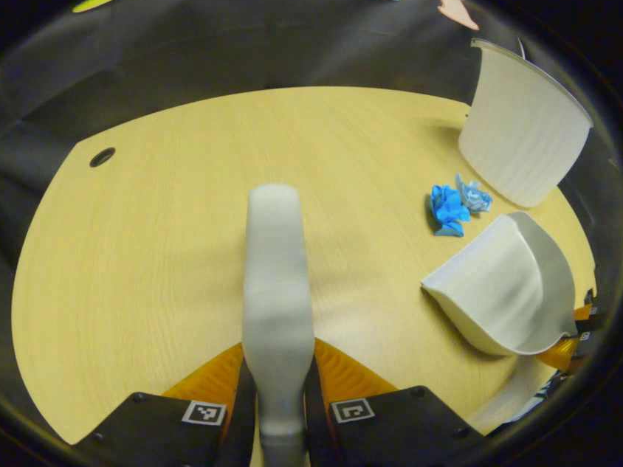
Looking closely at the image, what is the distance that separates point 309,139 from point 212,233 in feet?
0.646

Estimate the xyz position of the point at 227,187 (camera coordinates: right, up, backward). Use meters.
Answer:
(-0.089, 0.058, -0.239)

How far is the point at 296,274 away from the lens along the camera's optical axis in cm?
11.8

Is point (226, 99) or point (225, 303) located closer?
point (225, 303)

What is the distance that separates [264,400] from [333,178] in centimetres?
24.2

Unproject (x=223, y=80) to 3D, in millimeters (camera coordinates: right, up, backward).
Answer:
(-155, 339, -343)

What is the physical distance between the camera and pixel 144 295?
0.160 metres

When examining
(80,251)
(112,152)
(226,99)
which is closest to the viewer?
(80,251)

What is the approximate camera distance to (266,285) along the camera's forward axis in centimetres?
11.1

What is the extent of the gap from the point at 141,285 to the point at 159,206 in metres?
0.102

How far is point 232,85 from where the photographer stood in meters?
0.364

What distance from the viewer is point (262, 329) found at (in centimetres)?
10.0

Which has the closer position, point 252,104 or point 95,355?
point 95,355

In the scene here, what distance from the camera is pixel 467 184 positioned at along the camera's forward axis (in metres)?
0.285

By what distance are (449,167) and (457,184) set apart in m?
0.076

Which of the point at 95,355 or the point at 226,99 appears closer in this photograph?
the point at 95,355

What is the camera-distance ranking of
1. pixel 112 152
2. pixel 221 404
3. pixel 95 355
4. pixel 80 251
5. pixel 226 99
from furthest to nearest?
pixel 226 99
pixel 112 152
pixel 80 251
pixel 95 355
pixel 221 404

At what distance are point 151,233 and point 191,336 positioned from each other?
124 mm

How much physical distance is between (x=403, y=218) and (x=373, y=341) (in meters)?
0.143

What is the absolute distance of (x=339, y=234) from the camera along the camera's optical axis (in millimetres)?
219

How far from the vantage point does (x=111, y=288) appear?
0.156 meters

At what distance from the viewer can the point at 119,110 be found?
29.5cm

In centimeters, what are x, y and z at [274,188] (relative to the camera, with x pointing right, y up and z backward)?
(-2.3, 3.2, -14.6)
